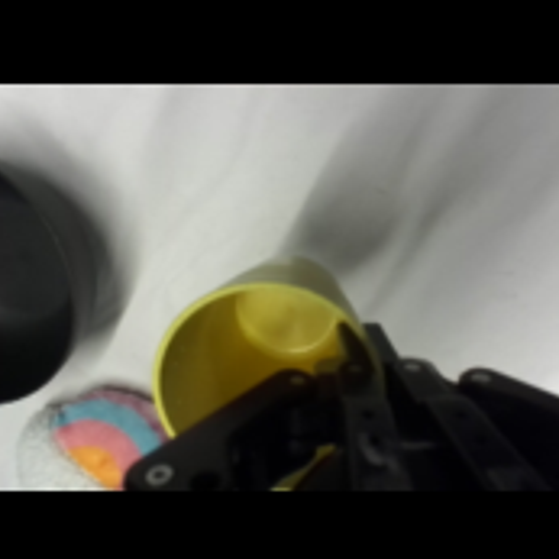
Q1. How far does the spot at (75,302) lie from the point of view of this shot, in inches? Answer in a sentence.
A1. The depth of the spot at (75,302) is 9.8 inches.

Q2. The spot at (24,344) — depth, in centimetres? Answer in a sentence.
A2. The depth of the spot at (24,344) is 31.0 centimetres.

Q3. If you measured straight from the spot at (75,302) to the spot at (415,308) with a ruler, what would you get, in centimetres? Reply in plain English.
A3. Straight-line distance, the spot at (75,302) to the spot at (415,308): 22.7 centimetres.

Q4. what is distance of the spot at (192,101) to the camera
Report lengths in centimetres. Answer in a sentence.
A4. From the viewpoint of this photo, the spot at (192,101) is 26.3 centimetres away.

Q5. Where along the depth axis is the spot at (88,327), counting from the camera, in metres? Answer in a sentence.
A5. The spot at (88,327) has a depth from the camera of 0.319 metres.

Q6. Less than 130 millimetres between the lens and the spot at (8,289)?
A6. No

